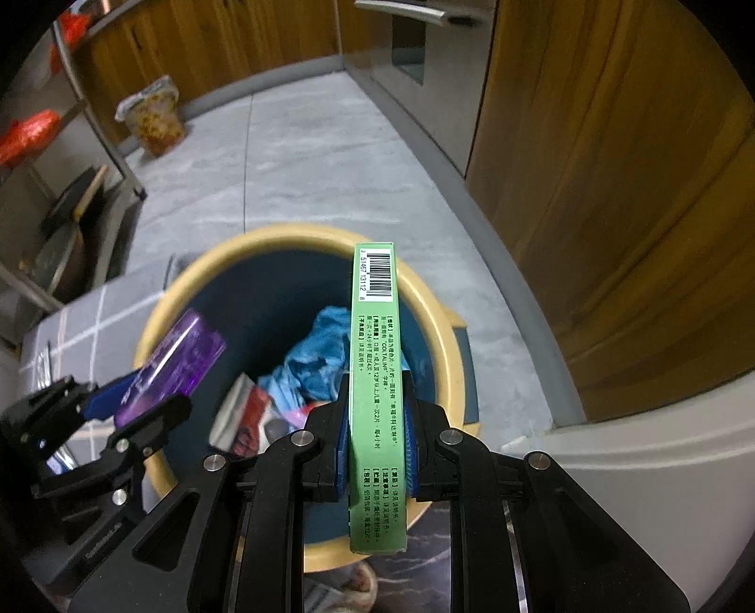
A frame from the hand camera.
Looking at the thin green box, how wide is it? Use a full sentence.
The thin green box measures 1.9 centimetres across.
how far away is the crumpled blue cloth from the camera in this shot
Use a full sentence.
The distance from the camera to the crumpled blue cloth is 30.9 centimetres.
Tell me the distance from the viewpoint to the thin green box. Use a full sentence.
The distance between the lens and the thin green box is 9.5 centimetres.
